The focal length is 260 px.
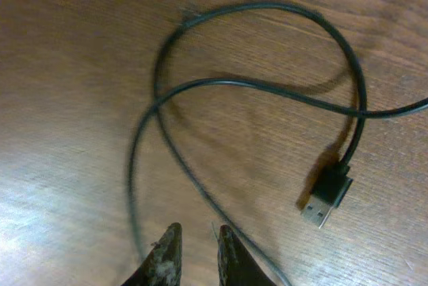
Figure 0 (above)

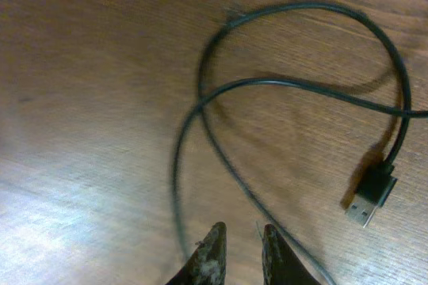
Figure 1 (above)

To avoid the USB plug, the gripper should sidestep left.
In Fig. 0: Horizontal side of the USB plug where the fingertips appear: left
